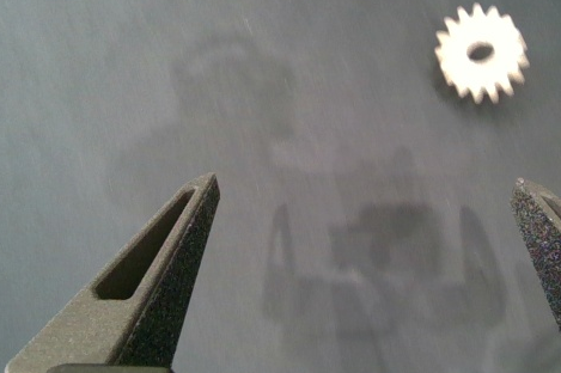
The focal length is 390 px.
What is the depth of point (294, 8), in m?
0.217
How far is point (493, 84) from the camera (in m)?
0.189
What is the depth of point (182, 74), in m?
0.220
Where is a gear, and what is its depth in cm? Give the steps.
Location: (480, 52)
Endpoints: (458, 7), (498, 87)
Apparent size = √((498 − 458)² + (87 − 7)²) = 89 px
Actual size ≈ 4.5 cm
Depth = focal length × actual size / apparent size = 390 × 4.5 / 89 = 19.7 cm
